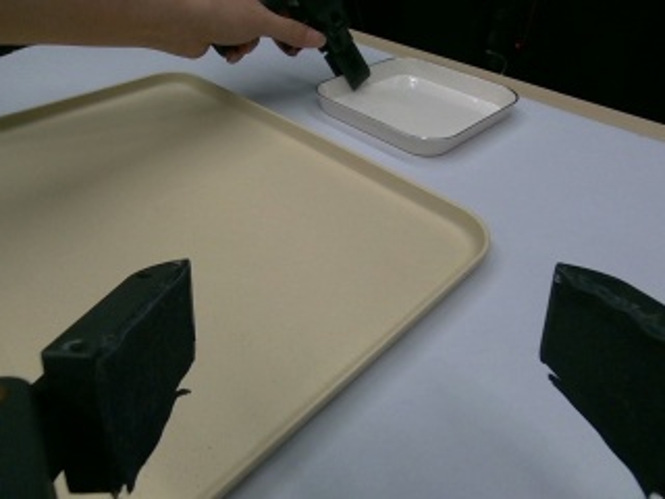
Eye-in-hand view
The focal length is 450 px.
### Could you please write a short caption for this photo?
A hand holds a dark tool at the edge of a small dish, beyond a large tray on a table.

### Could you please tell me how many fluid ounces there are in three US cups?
There are 24 US fluid ounces in three US cups.

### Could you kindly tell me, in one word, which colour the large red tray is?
Beige

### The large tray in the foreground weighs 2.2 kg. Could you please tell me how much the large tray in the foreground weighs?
The large tray in the foreground weighs 2.2 kg.

### Tell me if the beige tray at (144, 208) is nearer to the camera than 30 inches. Yes or no?
Yes

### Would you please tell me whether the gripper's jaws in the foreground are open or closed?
The gripper's jaws are open, with a wide gap between them.

